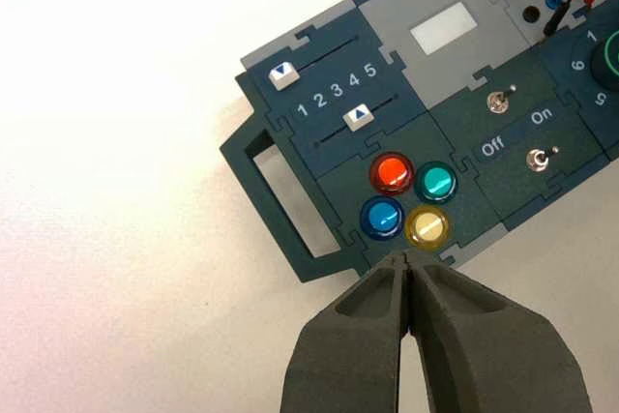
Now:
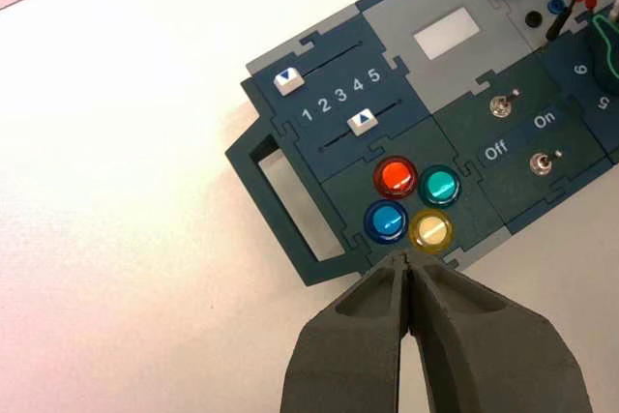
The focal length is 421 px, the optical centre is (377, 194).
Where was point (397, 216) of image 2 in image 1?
[394, 212]
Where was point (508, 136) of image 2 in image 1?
[505, 132]
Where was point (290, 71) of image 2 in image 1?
[285, 65]
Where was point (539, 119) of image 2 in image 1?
[536, 115]
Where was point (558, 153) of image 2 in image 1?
[555, 149]
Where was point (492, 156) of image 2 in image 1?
[489, 152]
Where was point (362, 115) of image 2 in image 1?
[358, 110]
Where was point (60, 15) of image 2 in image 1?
[51, 8]
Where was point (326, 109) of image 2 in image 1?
[321, 104]
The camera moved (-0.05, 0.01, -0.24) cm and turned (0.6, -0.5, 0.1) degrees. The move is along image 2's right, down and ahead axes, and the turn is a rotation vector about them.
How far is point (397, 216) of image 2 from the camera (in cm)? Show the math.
In image 1: (394, 212)
Lens distortion: small
Without the rotation = (394, 212) rotated by (-0.6, 0.5, -0.1) degrees = (398, 216)
Shift in x = 398 - 397 = 1 px, too small to triangulate
Depth ≈ 30.1 cm
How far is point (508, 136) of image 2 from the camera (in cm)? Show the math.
In image 1: (505, 132)
Lens distortion: small
Without the rotation = (505, 132) rotated by (-0.6, 0.5, -0.1) degrees = (509, 136)
Shift in x = 509 - 508 = 1 px, too small to triangulate
Depth ≈ 32.0 cm
